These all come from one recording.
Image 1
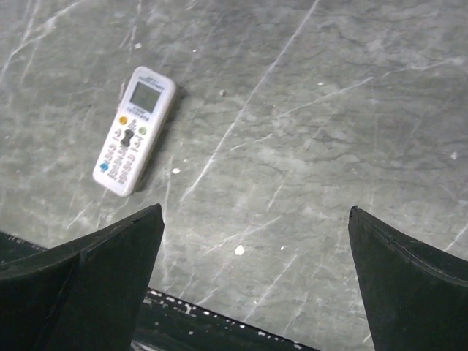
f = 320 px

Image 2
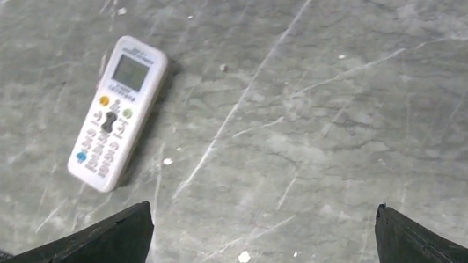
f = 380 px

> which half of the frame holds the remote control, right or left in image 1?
left
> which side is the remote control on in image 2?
left
